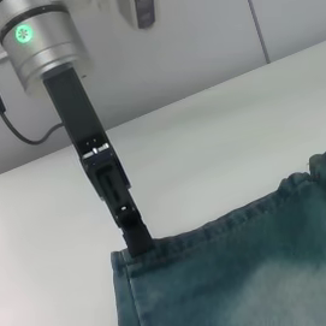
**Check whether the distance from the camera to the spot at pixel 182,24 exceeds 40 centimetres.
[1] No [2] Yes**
2

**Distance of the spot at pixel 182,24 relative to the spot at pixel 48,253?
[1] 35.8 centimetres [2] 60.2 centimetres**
1

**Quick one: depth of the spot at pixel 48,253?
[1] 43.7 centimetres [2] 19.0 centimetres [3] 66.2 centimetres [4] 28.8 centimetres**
3

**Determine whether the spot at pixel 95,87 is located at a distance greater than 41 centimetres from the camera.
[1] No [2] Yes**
2

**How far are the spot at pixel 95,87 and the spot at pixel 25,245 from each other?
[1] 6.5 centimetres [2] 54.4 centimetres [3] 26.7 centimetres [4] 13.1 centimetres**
3

